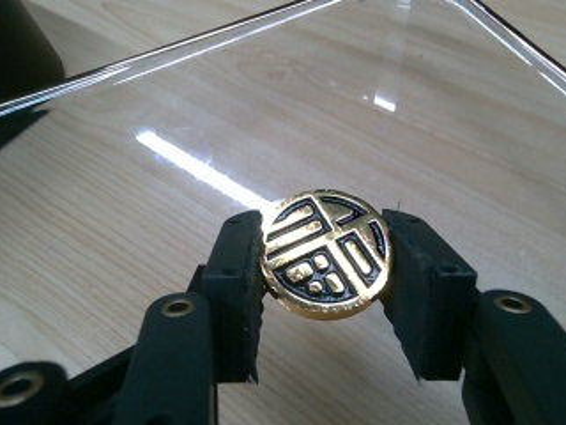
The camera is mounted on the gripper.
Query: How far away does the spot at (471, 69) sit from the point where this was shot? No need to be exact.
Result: Roughly 8 in
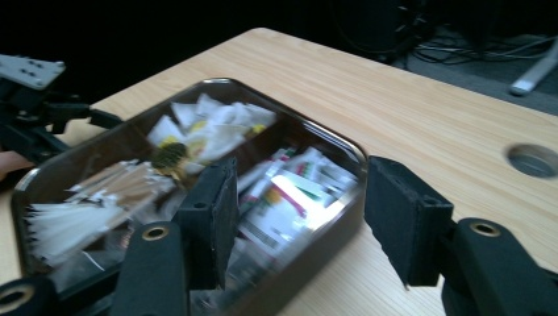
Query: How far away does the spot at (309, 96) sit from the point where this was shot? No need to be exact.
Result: Roughly 16 in
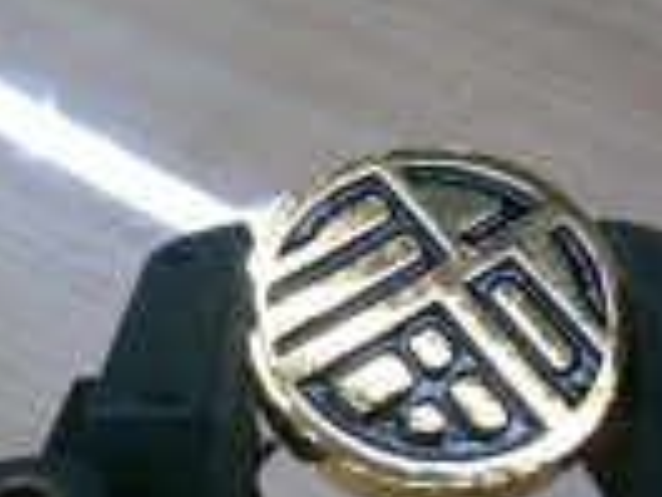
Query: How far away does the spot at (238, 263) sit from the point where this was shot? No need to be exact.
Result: Roughly 4 in
